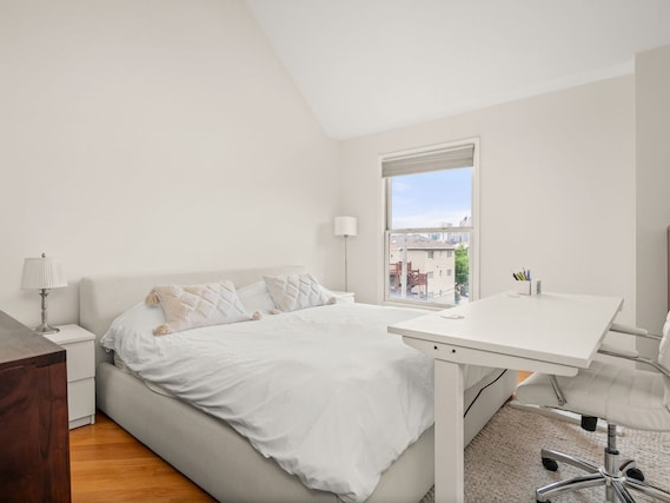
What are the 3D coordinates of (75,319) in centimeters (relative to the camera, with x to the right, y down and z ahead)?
(-184, 49, 276)

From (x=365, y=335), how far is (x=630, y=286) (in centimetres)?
236

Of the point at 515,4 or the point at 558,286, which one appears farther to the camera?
the point at 558,286

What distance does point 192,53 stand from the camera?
3374 mm

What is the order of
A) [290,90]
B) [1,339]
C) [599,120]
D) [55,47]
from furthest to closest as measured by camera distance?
[290,90] > [599,120] > [55,47] > [1,339]

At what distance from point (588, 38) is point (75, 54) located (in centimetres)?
372

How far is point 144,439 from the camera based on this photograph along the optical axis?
83.3 inches

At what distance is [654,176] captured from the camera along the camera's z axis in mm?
2780

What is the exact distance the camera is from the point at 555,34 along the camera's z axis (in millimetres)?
2905

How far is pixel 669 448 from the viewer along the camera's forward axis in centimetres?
206

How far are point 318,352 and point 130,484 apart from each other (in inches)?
41.8

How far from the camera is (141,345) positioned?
2.28 m

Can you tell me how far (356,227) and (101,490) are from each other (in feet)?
11.3

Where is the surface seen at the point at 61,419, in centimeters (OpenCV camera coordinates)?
(-57, 35, 81)

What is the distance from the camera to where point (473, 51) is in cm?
322

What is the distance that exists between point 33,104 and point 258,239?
1.99 meters

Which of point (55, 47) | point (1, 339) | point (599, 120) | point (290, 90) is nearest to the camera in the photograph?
point (1, 339)

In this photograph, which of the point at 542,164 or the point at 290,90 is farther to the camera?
the point at 290,90

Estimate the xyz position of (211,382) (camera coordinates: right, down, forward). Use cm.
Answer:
(-56, 59, 176)

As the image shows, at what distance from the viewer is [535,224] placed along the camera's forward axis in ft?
11.4

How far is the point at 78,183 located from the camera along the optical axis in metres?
2.74

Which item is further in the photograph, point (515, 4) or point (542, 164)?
point (542, 164)

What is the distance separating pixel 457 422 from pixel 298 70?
12.5 feet
